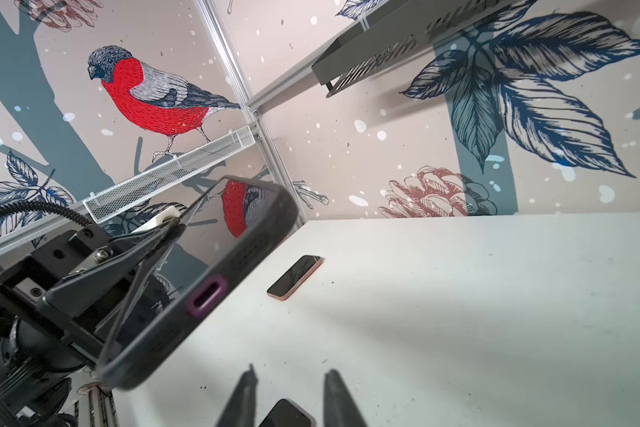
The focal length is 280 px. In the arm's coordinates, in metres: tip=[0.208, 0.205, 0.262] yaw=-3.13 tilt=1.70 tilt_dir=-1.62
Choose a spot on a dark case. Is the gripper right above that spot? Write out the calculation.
Dark case: at (251, 248)
Where the gripper would land: (286, 383)
Offset right in the image ≈ 0.010 m (measured in the arm's xy plane; from this camera angle, the point appears left of the landing spot)
Offset up in the image ≈ -0.003 m
Image right, in the arm's axes = (cos(yaw), sin(yaw)) = (cos(-3.13), sin(-3.13)) = (-1.000, -0.012)
Image up, in the arm's axes = (-sin(yaw), cos(yaw)) = (0.012, -1.000)
Move = offset right × image right + offset up × image up = 0.010 × (-1.000, -0.012) + (-0.003) × (0.012, -1.000) = (-0.010, 0.003) m
Target = tip + move = (0.208, 0.205) + (-0.010, 0.003) = (0.198, 0.208) m
Length of the move = √((-0.010)² + 0.003²) = 0.010 m
Lined up (within 0.02 m)? 0.010 < 0.02, so yes
